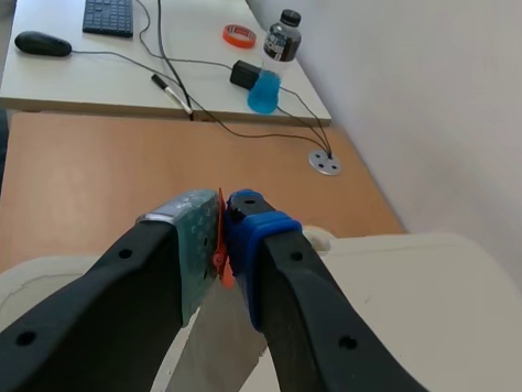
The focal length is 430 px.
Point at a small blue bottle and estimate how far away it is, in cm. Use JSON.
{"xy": [284, 39], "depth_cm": 83.3}
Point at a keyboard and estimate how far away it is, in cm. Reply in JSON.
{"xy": [108, 2], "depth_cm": 107.5}
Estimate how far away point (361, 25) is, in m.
0.946
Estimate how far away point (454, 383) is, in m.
0.377
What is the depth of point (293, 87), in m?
1.067
